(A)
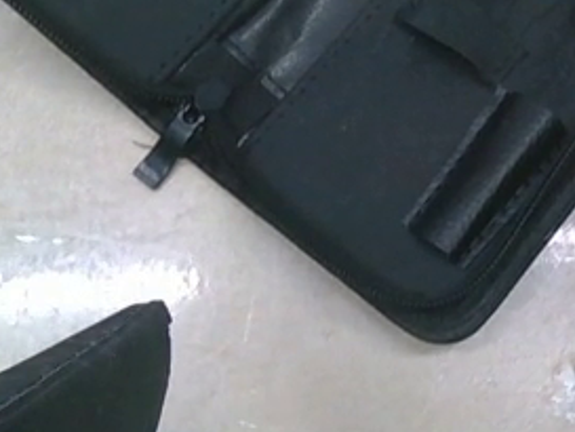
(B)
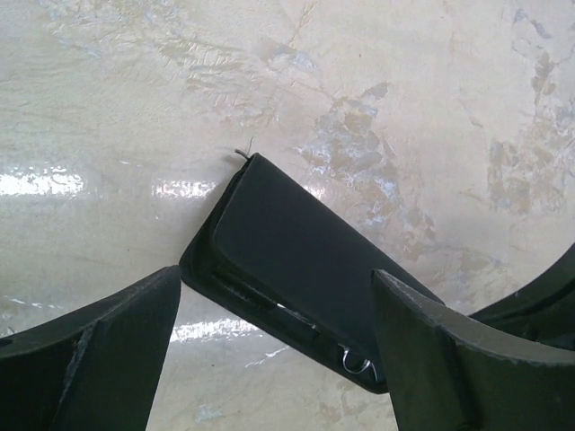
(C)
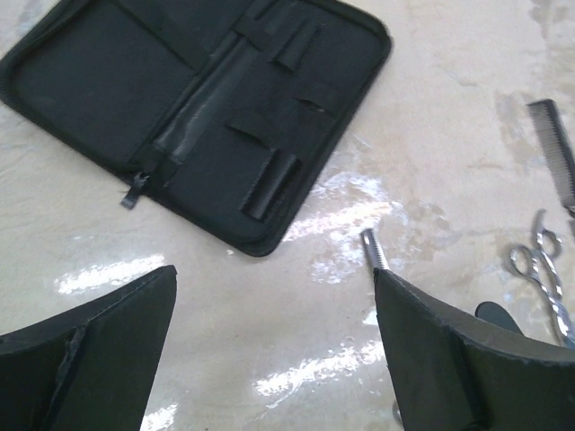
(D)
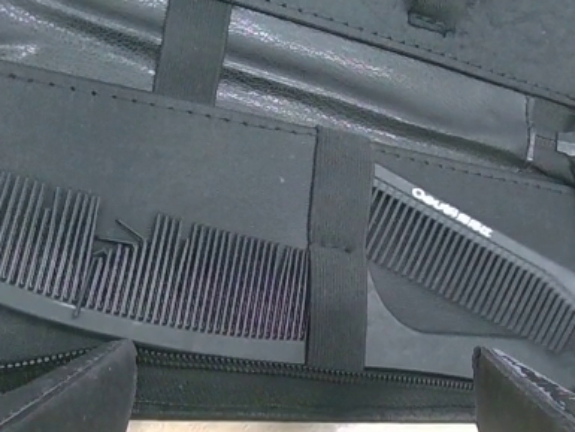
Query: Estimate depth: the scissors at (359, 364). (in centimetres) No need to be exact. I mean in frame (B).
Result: 29 cm
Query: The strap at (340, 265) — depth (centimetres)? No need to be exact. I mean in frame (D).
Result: 18 cm
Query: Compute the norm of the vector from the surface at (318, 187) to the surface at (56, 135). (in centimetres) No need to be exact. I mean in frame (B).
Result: 19 cm
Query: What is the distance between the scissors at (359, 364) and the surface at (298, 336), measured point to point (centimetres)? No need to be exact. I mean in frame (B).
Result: 6 cm
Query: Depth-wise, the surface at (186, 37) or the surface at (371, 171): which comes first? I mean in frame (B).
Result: the surface at (186, 37)
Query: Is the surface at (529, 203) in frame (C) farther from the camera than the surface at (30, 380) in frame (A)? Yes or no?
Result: yes
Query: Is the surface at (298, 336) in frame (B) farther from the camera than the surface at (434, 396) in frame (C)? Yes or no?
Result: yes
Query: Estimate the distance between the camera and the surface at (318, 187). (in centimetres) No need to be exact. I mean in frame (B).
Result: 29 cm
